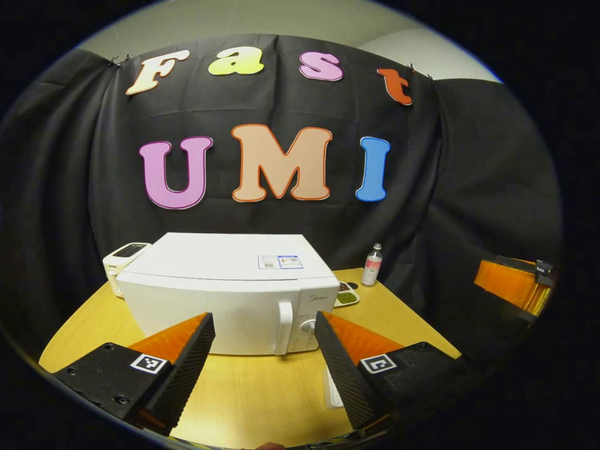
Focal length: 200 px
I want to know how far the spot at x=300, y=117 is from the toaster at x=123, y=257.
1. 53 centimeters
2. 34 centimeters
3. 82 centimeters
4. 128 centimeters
3
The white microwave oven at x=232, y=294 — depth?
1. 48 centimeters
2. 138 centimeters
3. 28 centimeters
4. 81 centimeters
3
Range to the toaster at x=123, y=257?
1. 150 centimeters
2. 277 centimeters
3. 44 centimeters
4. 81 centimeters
3
